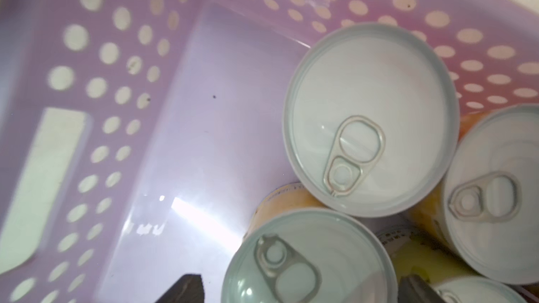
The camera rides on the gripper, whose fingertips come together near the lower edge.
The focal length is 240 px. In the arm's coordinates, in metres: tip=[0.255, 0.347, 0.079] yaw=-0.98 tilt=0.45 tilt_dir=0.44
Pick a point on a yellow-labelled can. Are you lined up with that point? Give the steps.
Yellow-labelled can: pixel (308, 287)
Going straight down, the gripper lands at: (305, 281)
Offset right in the image ≈ 0.001 m
Offset up in the image ≈ -0.003 m
Image right, in the arm's axes = (cos(yaw), sin(yaw)) = (cos(-0.98), sin(-0.98)) = (0.557, -0.830)
Image up, in the arm's axes = (-sin(yaw), cos(yaw)) = (0.830, 0.557)
Move = offset right × image right + offset up × image up = 0.001 × (0.557, -0.830) + (-0.003) × (0.830, 0.557) = (-0.002, -0.003) m
Goal = tip + move = (0.255, 0.347) + (-0.002, -0.003) = (0.253, 0.344) m
Distance to move = √((-0.002)² + (-0.003)²) = 0.004 m
Lined up (within 0.02 m)? 0.004 < 0.02, so yes
